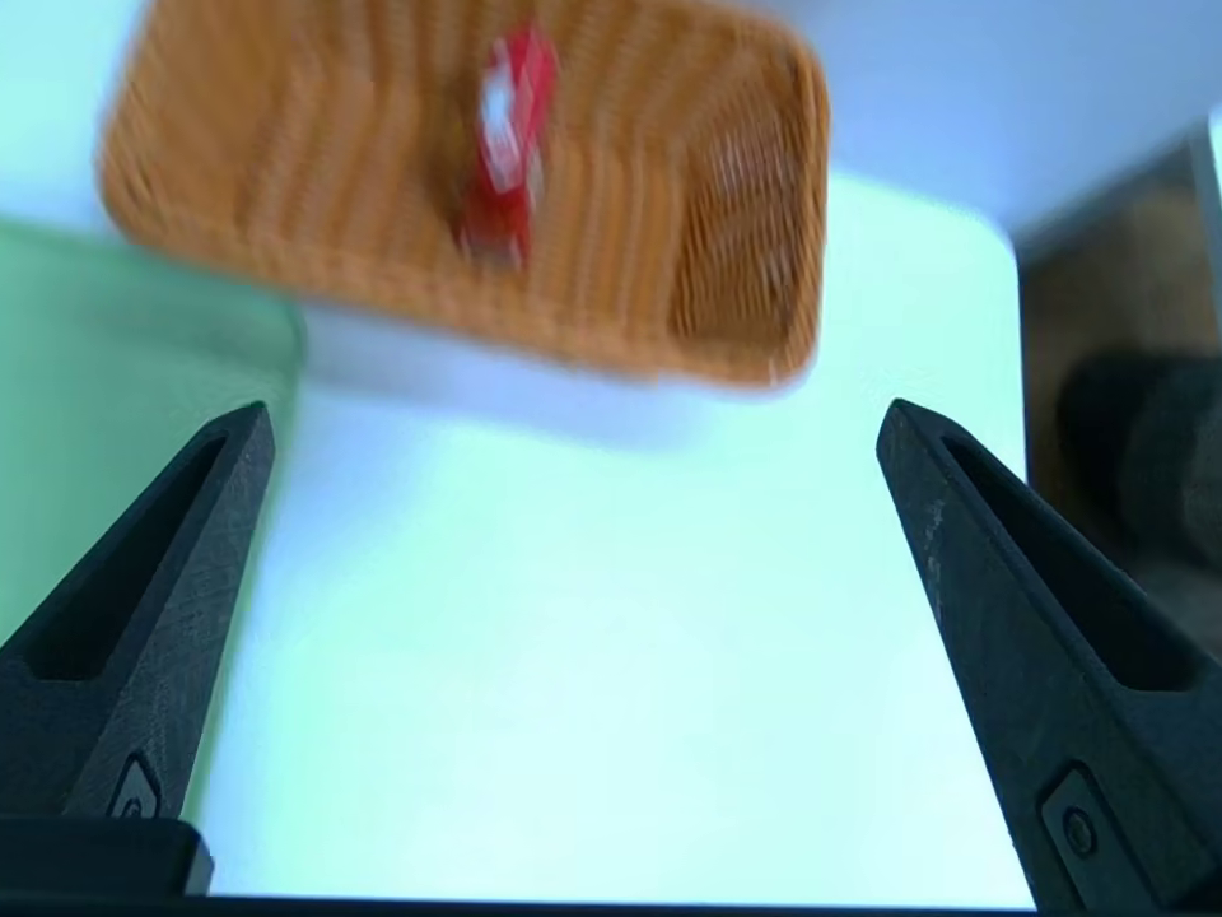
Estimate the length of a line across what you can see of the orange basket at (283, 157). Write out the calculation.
Real size ≈ 30.3 cm
Edges: (106, 134), (824, 202)
Size in the image = √((824 − 106)² + (202 − 134)²) = 721 px
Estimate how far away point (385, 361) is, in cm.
40.3
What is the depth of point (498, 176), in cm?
36.4
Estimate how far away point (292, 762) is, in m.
0.343
